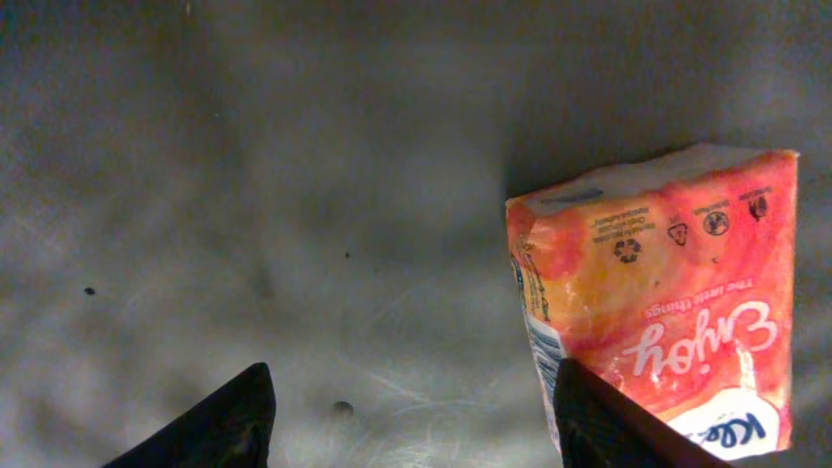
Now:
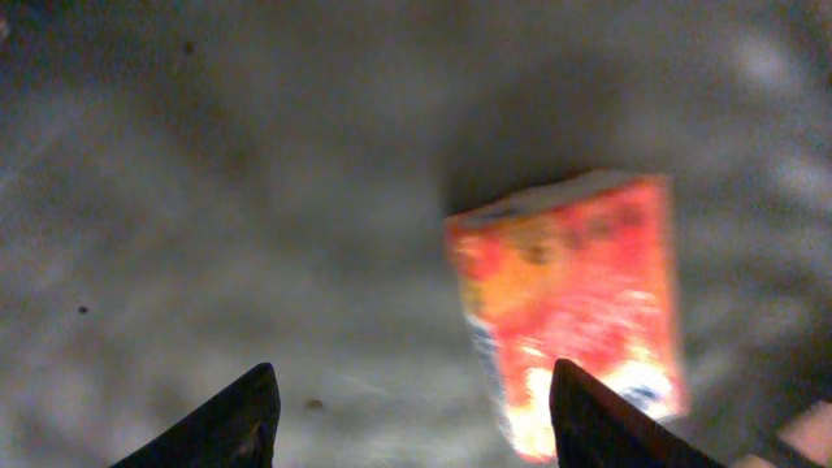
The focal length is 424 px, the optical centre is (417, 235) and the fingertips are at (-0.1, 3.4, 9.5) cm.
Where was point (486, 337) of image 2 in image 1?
[553, 346]
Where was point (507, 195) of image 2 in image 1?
[587, 173]
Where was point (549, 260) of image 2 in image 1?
[641, 258]
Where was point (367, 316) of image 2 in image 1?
[403, 310]
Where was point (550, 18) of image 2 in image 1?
out of view
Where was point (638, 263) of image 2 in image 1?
[758, 265]
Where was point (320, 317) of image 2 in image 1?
[351, 310]
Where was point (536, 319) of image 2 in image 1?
[618, 329]
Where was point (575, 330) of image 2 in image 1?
[667, 346]
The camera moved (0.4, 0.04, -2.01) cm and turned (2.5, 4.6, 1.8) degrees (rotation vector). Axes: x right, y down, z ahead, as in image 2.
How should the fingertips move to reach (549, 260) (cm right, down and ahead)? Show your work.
Match in image 1: (641, 258)
Lens distortion: small
Corrected for the turn = (641, 258) rotated by (-2.5, -4.6, -1.8) degrees = (601, 269)
Disparity in x = 601 - 549 = 52 px
Pixels from centre = 601 - 417 = 184 px
Depth = (focal length × move right - pixels from centre × move ahead) / disparity = (424 × 0.4 - 184 × (-2.01)) / 52 = (169.6 - (-369.84)) / 52 = 539.44 / 52 = 10.4 cm
Right of the camera = (x - centre x) × depth / focal length = (549 - 417) × 10.4 / 424 = 3.2 cm
Down from the camera = (y - centre y) × depth / focal length = (260 - 235) × 10.4 / 424 = 0.6 cm
Offset = (right, down, depth) - fingertips = (3.2, 0.6, 10.4) - (-0.1, 3.4, 9.5) = (3.3, -2.8, 0.9) cm
Between the fingers? no
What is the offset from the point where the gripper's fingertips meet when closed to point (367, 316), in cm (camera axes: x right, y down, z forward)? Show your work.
Match in image 1: (403, 310)
Lens distortion: small
Corrected for the turn = (403, 310) rotated by (-2.5, -4.6, -1.8) degrees = (371, 331)
Disparity in y = 331 - 316 = 15 px
Pixels from centre = 331 - 235 = 96 px
Depth = (focal length × move down - pixels from centre × move ahead) / disparity = (424 × 0.04 - 96 × (-2.01)) / 15 = (16.96 - (-192.96)) / 15 = 209.92 / 15 = 14.0 cm
Right of the camera = (x - centre x) × depth / focal length = (367 - 417) × 14.0 / 424 = -1.7 cm
Down from the camera = (y - centre y) × depth / focal length = (316 - 235) × 14.0 / 424 = 2.7 cm
Offset = (right, down, depth) - fingertips = (-1.7, 2.7, 14.0) - (-0.1, 3.4, 9.5) = (-1.6, -0.7, 4.5) cm
Between the fingers? no
